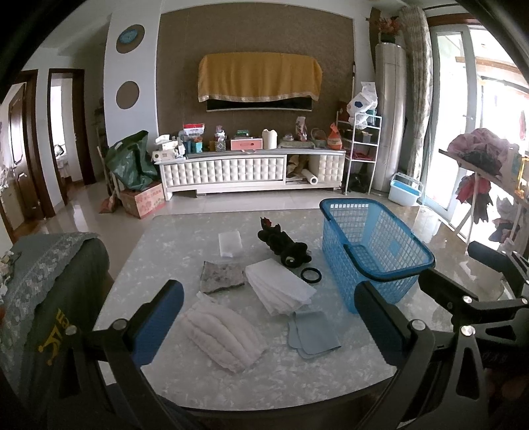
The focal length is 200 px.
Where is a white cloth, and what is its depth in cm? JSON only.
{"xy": [232, 342], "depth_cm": 26.9}
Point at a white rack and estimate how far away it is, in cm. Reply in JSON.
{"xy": [377, 120], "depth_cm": 149.6}
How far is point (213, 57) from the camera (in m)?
1.31
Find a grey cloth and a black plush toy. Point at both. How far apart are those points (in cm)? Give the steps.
Grey cloth: at (217, 277), depth ~ 40.7 cm
Black plush toy: at (294, 254), depth ~ 40.4 cm
Offset across the image ~ 16.7 cm
Depth offset = 40.7 - 40.4 = 0.3 cm
Total distance = sqrt(offset across the image**2 + depth offset**2) = sqrt(16.7**2 + 0.3**2) = 16.7 cm
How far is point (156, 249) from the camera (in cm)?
48.4
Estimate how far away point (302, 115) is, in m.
1.73
